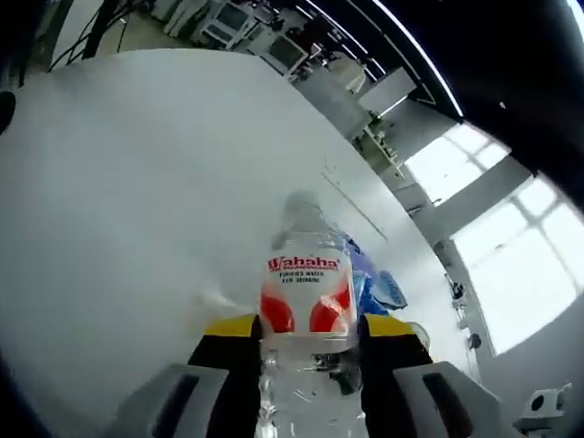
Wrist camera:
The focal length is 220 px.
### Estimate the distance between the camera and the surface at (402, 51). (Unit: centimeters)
Roughly 357.7 cm.

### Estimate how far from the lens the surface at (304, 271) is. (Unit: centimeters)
Roughly 10.2 cm.

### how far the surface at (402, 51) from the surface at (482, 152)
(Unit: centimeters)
Roughly 309.0 cm.

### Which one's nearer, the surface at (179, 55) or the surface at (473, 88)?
The surface at (179, 55).

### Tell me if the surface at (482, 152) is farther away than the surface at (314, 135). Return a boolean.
True

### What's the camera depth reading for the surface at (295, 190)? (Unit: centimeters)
Roughly 35.0 cm.

